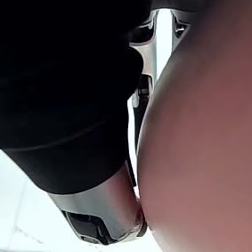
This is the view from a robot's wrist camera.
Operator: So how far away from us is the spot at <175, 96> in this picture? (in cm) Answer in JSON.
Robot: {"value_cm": 7.4}
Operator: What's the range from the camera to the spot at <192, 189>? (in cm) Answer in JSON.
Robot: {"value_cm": 7.3}
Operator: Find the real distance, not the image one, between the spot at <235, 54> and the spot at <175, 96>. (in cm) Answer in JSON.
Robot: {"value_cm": 2.0}
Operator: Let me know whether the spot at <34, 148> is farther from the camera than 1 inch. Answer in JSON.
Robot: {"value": true}
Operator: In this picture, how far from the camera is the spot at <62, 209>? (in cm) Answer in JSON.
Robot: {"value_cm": 8.8}
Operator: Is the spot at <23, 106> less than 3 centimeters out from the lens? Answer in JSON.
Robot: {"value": false}
